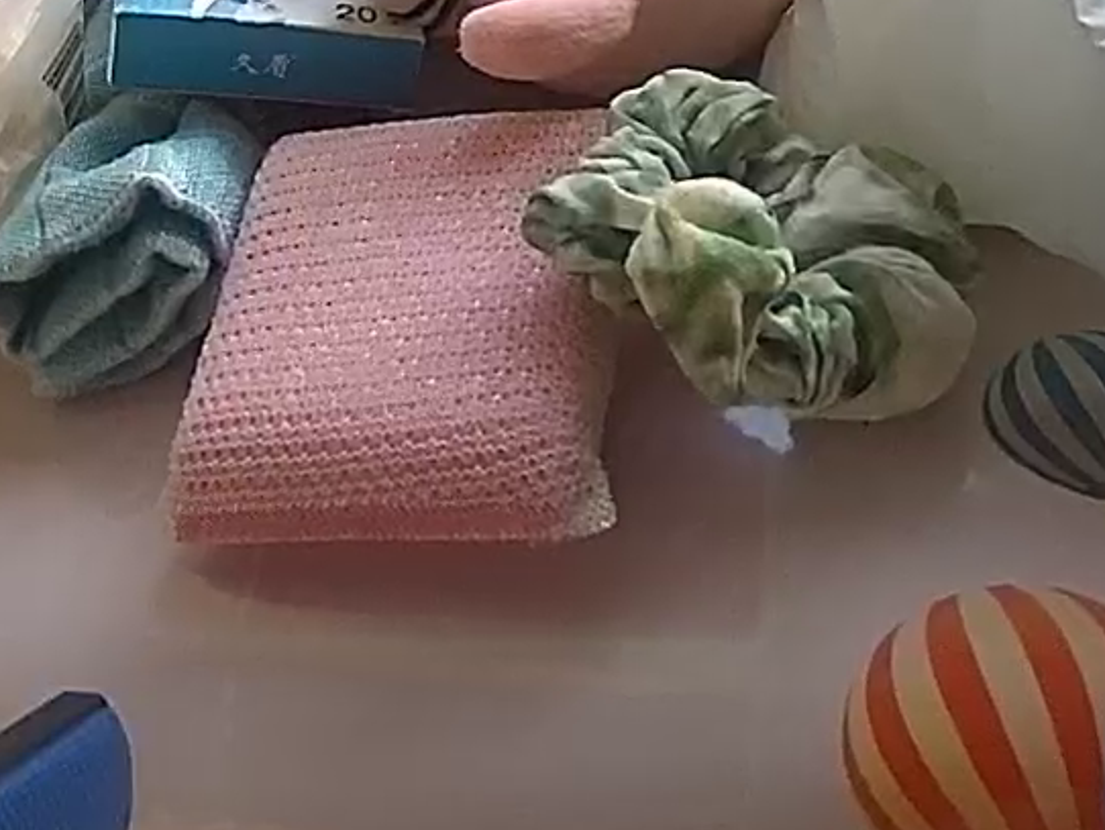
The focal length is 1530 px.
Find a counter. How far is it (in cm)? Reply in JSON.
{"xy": [527, 657], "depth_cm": 26.8}
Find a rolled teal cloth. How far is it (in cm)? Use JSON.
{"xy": [109, 270], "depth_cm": 30.5}
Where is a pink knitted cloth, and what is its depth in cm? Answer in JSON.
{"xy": [404, 351], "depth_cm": 27.3}
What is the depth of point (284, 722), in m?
0.268
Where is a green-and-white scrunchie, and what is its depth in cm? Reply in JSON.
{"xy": [751, 270], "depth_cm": 23.9}
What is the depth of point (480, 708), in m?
0.265
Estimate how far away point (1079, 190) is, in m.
0.267
